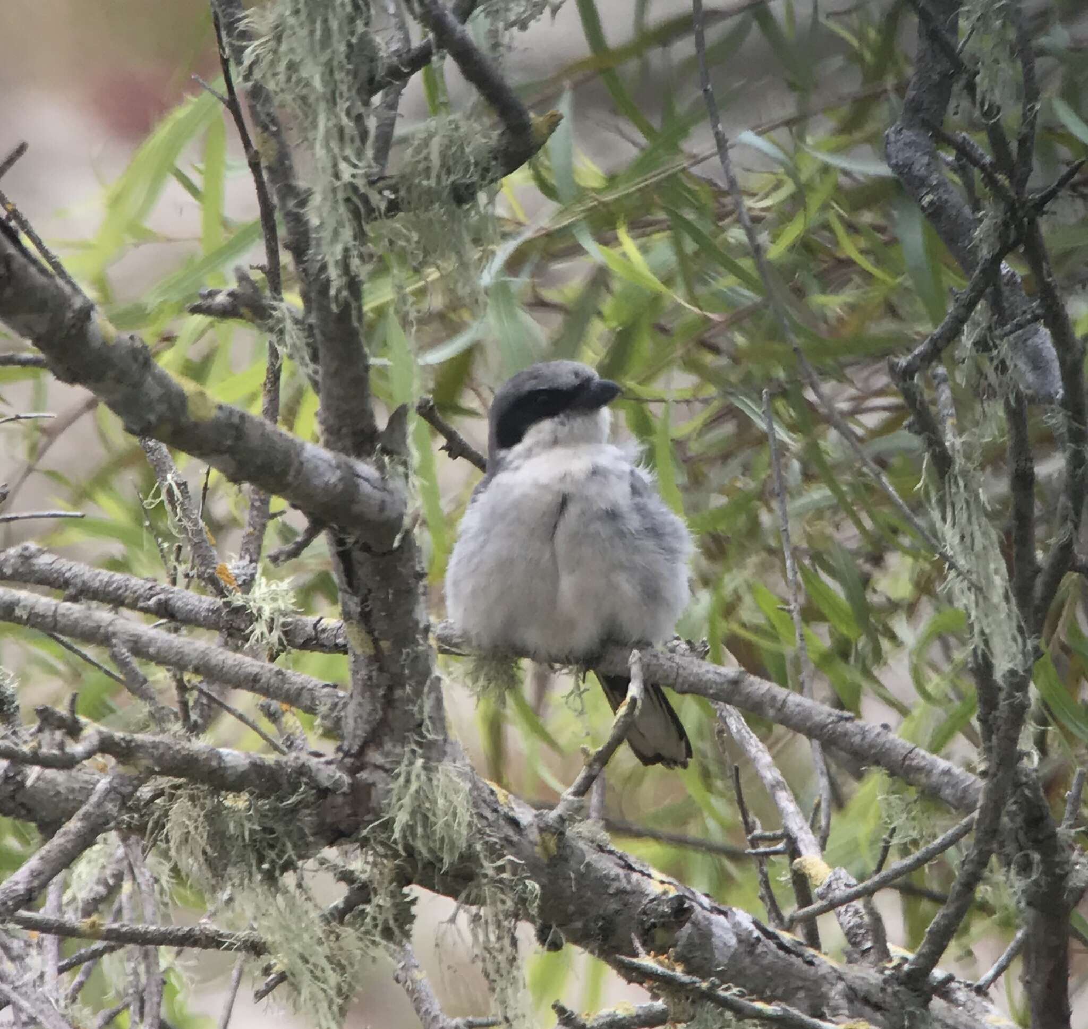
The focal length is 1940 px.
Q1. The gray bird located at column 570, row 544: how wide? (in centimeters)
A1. 9.0cm

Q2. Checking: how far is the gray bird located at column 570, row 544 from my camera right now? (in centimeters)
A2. 73.3cm

